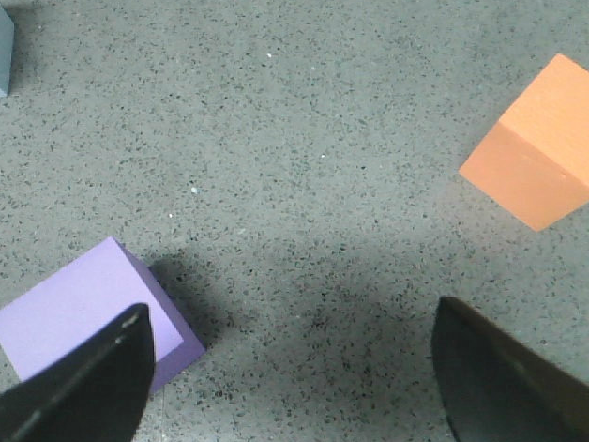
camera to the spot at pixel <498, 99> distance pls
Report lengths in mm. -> The picture puts the spot at pixel <498, 99> at a depth of 314 mm.
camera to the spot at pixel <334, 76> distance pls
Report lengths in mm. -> The picture puts the spot at pixel <334, 76> at a depth of 316 mm.
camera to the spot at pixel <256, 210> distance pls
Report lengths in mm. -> The picture puts the spot at pixel <256, 210> at a depth of 282 mm.
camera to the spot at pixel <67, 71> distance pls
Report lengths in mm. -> The picture puts the spot at pixel <67, 71> at a depth of 311 mm.
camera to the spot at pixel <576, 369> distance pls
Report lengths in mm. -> The picture puts the spot at pixel <576, 369> at a depth of 258 mm.
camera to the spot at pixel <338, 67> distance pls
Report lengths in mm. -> The picture puts the spot at pixel <338, 67> at a depth of 319 mm.
